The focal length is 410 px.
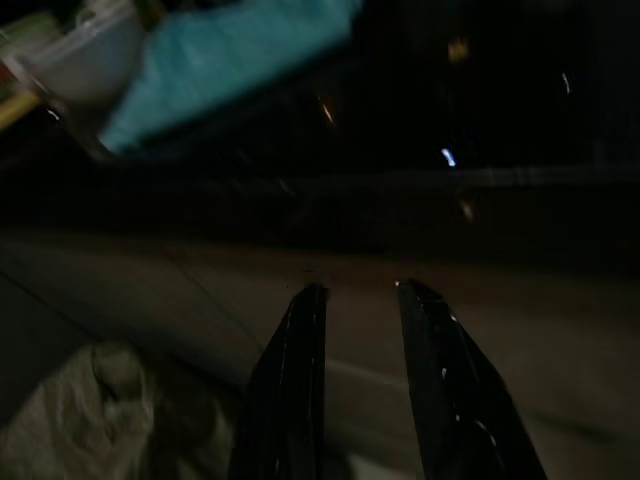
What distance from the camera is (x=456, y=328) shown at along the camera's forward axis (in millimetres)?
83

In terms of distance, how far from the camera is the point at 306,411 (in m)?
0.067

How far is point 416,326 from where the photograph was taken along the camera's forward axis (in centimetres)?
8.9

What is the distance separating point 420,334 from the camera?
0.086 metres

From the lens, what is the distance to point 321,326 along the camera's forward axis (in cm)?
8.7

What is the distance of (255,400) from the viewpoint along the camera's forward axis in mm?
70

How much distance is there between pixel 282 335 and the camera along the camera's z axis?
0.083 metres

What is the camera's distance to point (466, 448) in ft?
0.207
